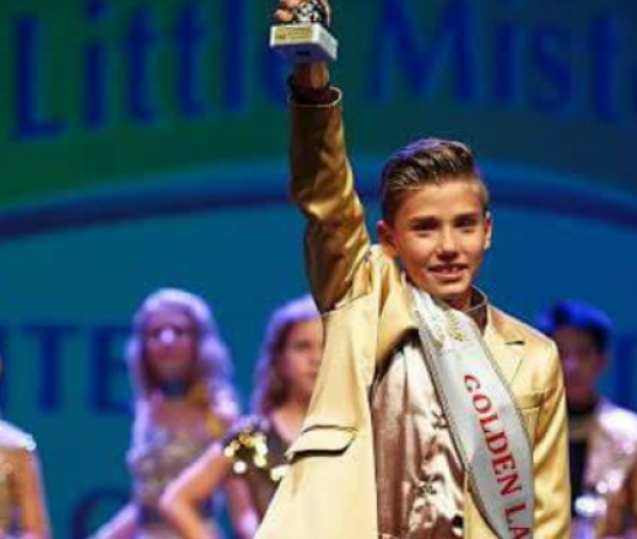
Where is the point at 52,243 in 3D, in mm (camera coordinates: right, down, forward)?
(-911, -88, 14667)

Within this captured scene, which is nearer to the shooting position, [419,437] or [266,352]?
[419,437]

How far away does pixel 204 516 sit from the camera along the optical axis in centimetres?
1350

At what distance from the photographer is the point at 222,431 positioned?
44.7 feet

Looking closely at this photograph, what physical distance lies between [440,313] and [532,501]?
0.35m

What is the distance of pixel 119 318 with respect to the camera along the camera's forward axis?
1456 centimetres

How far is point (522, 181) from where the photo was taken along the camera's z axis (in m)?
14.6

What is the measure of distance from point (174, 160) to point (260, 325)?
2.12 ft

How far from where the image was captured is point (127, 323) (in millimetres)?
14557

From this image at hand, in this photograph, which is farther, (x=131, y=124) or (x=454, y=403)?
(x=131, y=124)

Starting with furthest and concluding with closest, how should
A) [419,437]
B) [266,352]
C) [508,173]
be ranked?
[508,173], [266,352], [419,437]

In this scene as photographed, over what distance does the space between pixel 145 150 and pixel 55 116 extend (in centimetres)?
33

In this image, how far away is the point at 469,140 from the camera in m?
14.6

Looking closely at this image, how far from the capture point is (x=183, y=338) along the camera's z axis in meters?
13.4

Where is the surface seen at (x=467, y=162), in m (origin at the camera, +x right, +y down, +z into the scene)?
(0.25, -0.18, 7.21)

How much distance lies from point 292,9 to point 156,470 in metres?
7.00

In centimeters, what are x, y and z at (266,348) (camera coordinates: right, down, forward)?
(-14, 22, 1179)

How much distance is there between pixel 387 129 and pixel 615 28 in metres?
0.87

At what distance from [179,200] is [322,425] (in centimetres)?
779

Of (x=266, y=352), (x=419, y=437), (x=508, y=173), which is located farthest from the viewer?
(x=508, y=173)

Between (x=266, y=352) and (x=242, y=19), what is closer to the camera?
(x=266, y=352)

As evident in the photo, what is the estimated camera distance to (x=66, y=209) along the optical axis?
14.7m

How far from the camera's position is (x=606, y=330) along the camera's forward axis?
12439mm
